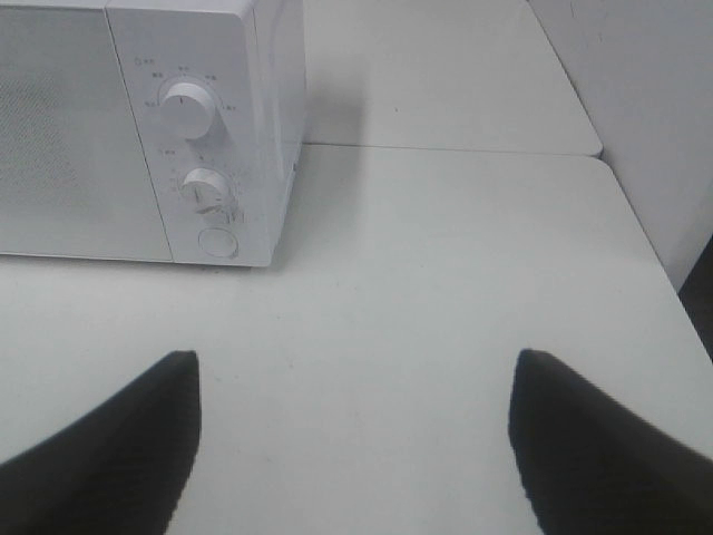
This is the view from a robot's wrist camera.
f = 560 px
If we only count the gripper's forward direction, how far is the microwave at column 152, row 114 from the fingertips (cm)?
approximately 33.4 cm
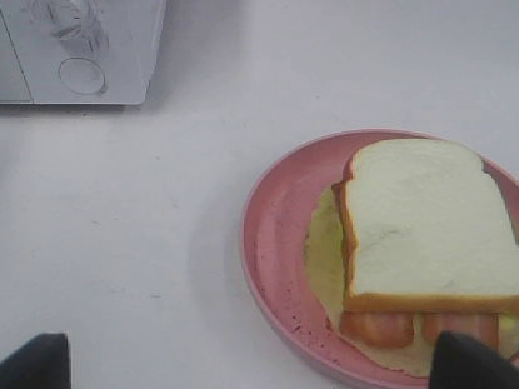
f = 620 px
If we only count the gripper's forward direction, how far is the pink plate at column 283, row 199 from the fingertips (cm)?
approximately 33.4 cm
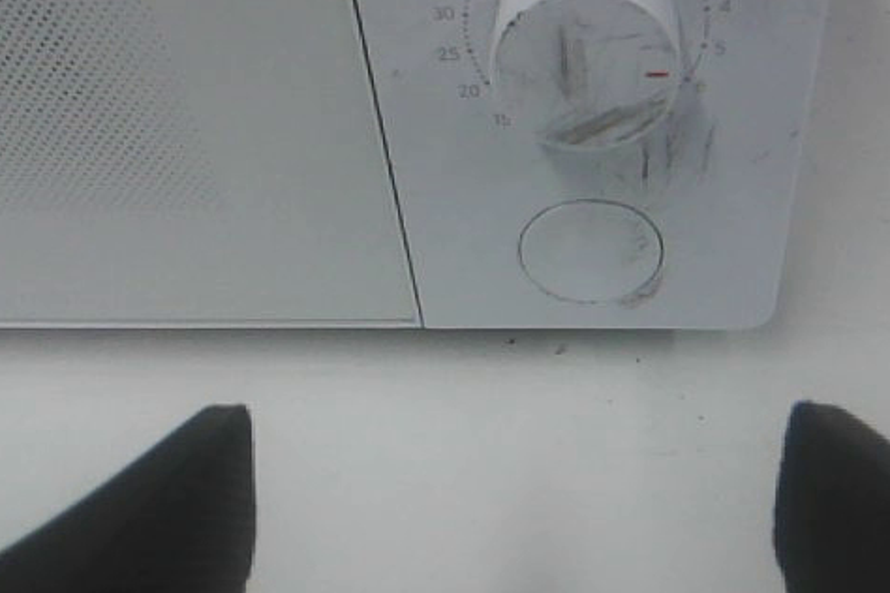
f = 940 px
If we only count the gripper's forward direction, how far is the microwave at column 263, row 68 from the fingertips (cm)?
approximately 10.3 cm
